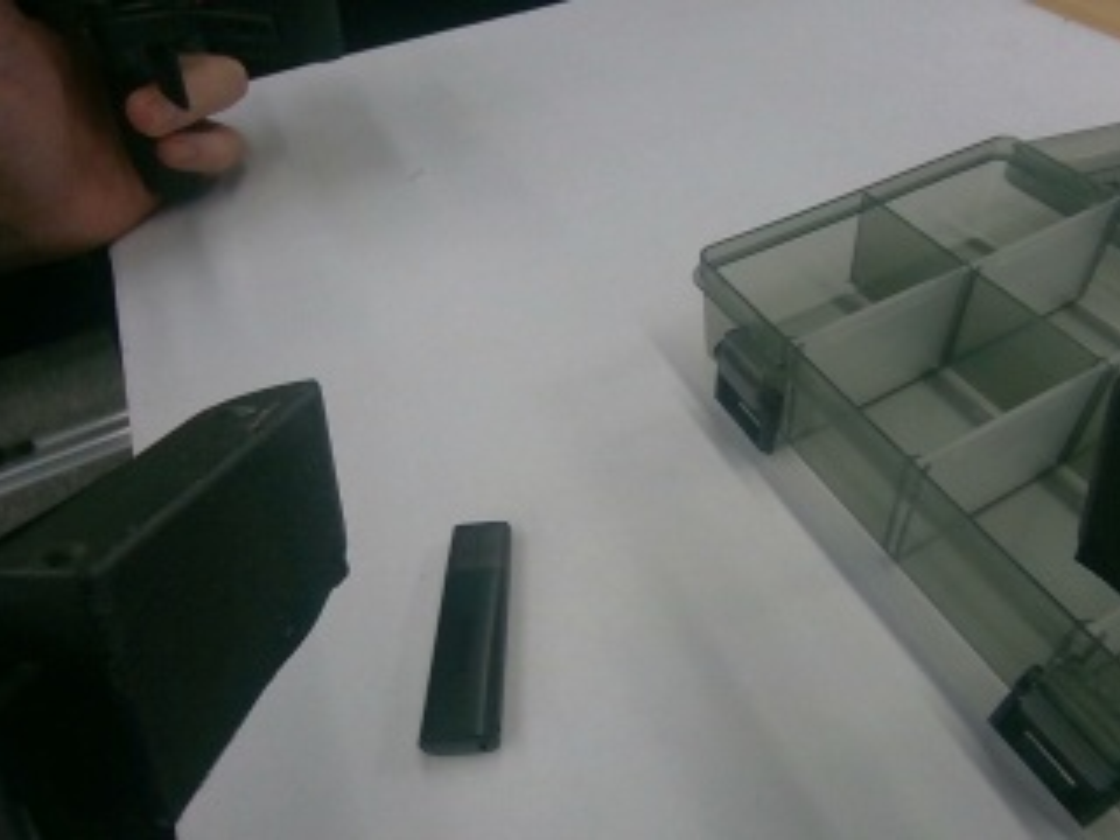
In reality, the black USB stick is 1.6 cm wide.
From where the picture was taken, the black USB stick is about 17.3 cm away.
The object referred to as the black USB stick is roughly 6.0 cm long.
